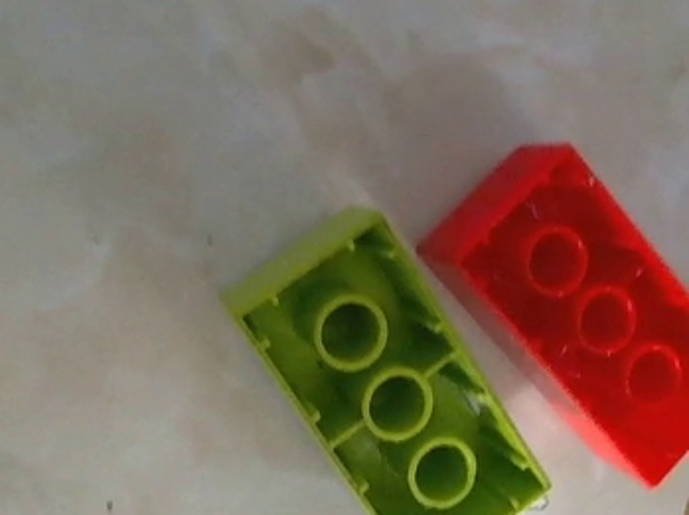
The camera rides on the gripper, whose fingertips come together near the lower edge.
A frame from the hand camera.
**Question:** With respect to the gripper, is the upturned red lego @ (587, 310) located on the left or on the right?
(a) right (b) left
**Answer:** (a) right

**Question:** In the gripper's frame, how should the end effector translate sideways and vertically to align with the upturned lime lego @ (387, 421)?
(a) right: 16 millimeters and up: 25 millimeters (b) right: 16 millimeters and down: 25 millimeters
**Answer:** (b) right: 16 millimeters and down: 25 millimeters

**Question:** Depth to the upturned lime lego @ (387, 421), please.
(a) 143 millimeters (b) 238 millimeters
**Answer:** (a) 143 millimeters

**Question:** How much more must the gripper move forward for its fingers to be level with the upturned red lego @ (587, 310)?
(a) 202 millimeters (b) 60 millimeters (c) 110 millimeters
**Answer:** (b) 60 millimeters

